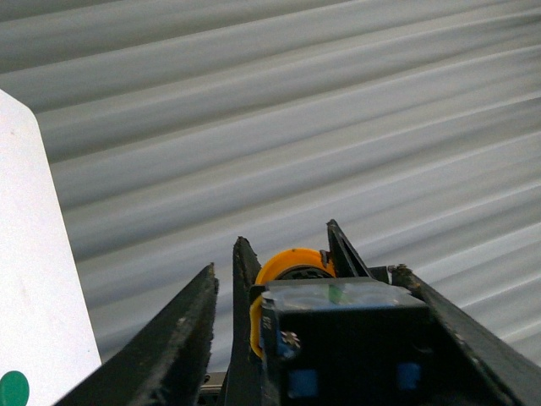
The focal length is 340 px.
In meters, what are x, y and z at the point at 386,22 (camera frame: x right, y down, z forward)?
(0.369, -0.588, 1.059)

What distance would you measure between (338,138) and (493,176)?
21.57 inches

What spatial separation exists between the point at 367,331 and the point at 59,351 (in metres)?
0.566

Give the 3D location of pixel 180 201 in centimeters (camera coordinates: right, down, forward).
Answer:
(-24.6, -1.8, 92.5)

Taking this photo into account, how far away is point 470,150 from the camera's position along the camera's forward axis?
1091 mm

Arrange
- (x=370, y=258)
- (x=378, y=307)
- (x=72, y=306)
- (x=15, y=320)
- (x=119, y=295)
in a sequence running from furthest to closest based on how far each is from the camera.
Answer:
(x=370, y=258)
(x=119, y=295)
(x=72, y=306)
(x=15, y=320)
(x=378, y=307)

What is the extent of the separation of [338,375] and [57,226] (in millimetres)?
881

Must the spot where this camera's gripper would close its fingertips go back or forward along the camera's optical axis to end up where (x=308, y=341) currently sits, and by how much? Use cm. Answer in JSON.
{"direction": "back", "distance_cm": 2.8}

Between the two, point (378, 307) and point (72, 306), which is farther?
point (72, 306)

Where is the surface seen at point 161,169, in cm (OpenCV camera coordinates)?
(-29.6, -10.5, 92.0)

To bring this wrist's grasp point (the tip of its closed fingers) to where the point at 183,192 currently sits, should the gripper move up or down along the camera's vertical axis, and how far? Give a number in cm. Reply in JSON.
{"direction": "up", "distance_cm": 6.5}

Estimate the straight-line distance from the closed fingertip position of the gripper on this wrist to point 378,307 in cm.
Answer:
3.1

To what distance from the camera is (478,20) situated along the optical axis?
1108 mm

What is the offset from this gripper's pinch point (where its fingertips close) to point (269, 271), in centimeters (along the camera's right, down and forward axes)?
(-0.9, 0.4, 3.6)

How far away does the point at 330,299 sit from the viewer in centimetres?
8.0

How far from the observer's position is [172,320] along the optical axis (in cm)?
7.4

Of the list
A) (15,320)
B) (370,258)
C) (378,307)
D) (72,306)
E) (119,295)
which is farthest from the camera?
(370,258)

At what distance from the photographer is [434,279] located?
1.051 m

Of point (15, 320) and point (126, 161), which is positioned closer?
point (15, 320)

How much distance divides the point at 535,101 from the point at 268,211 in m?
0.996

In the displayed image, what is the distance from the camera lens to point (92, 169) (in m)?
0.881

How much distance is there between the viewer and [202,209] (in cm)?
93.4

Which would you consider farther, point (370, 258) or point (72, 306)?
point (370, 258)

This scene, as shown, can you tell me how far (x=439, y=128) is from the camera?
1.074m

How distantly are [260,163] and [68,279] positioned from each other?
55.3 centimetres

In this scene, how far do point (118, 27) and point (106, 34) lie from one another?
37 millimetres

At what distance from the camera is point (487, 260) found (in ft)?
3.570
